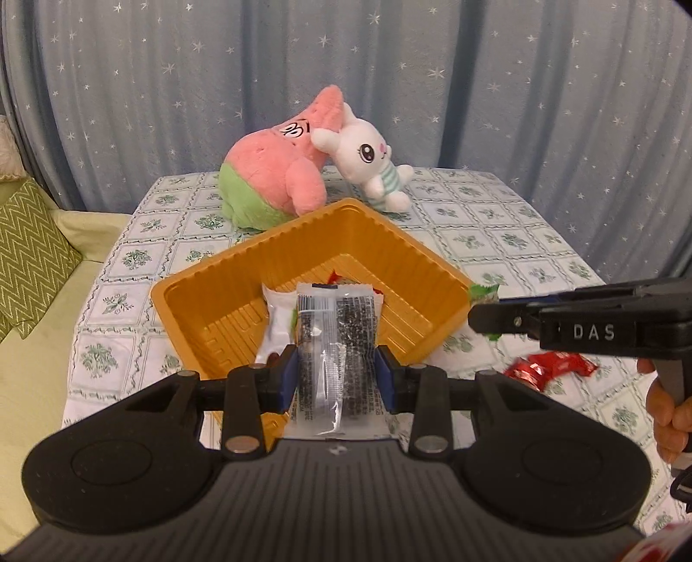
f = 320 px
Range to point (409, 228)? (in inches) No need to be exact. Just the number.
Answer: 20
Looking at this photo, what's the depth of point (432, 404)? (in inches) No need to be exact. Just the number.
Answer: 3
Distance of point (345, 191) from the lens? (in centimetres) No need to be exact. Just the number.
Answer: 58
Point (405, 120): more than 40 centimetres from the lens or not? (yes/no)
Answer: yes
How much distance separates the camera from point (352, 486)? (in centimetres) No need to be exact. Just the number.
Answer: 5
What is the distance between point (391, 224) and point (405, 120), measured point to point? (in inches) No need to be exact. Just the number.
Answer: 16
